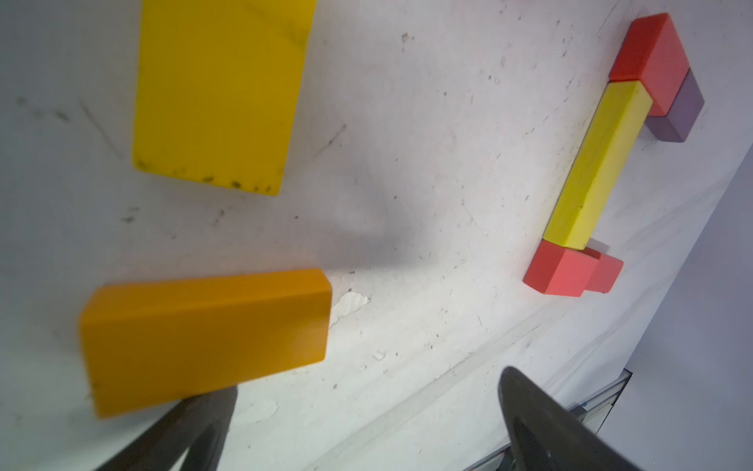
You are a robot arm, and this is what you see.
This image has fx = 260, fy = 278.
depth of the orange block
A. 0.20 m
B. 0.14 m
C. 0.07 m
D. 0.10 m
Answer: C
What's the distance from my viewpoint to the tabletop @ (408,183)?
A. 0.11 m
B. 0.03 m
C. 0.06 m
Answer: A
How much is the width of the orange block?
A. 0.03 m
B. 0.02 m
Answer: A
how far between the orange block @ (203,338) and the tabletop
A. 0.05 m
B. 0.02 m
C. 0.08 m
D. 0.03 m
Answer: C
